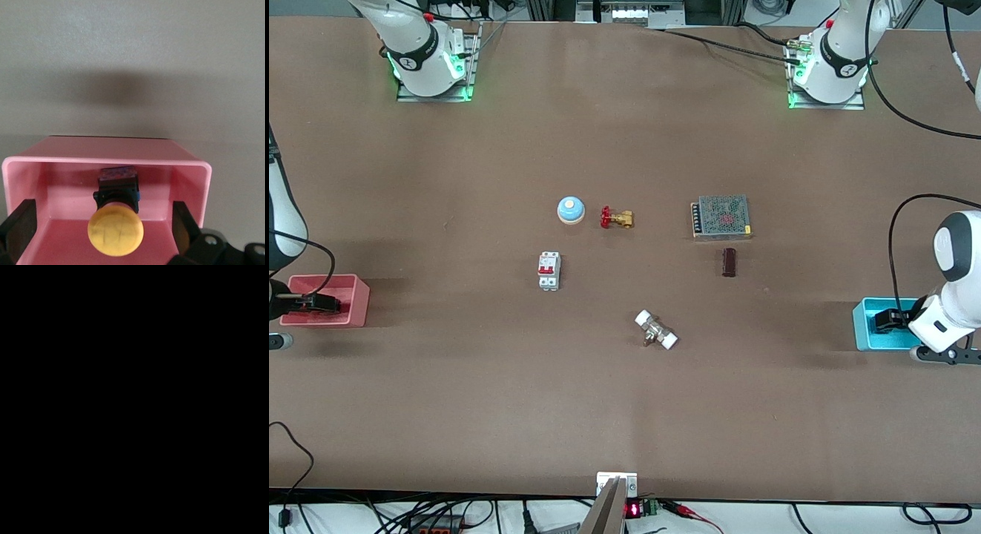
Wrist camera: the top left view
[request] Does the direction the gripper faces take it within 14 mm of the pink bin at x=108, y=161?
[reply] No.
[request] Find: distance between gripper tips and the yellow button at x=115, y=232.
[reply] roughly 1.8 cm
